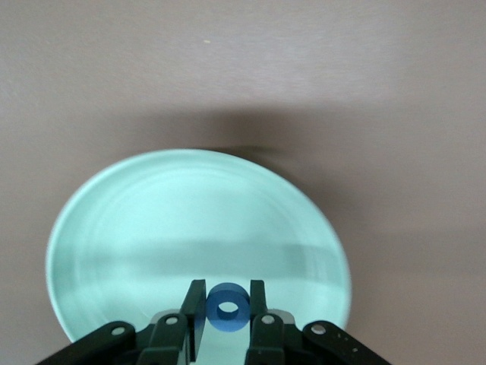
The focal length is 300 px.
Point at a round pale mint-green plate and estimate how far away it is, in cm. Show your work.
Location: (168, 218)
Edges: (48, 248), (335, 234)
Span in the image = √((335 − 48)² + (248 − 234)²) = 287 px
Actual span ≈ 17.9 cm
Depth = focal length × actual span ÷ span in the image = 300 × 17.9 ÷ 287 = 18.7 cm
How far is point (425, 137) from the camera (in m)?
0.182
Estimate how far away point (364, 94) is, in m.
0.177
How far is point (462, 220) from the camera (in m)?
0.196
